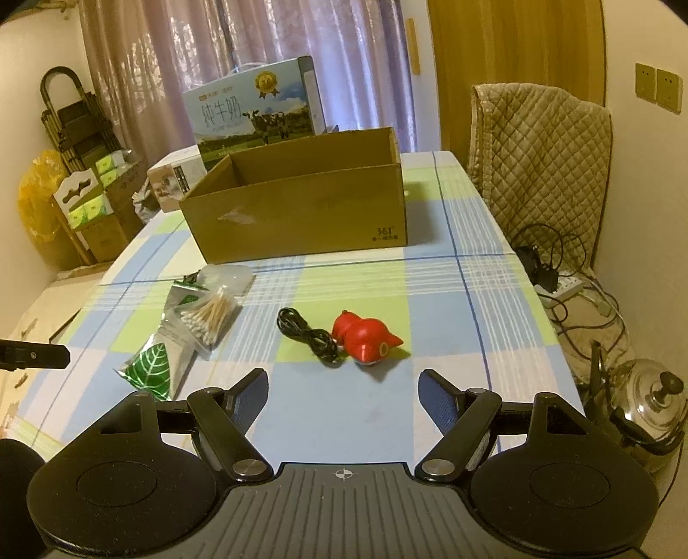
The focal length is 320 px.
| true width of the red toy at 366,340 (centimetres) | 4 |
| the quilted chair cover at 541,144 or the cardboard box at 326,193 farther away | quilted chair cover |
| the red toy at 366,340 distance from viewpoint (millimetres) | 297 |
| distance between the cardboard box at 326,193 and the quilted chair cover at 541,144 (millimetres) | 608 |
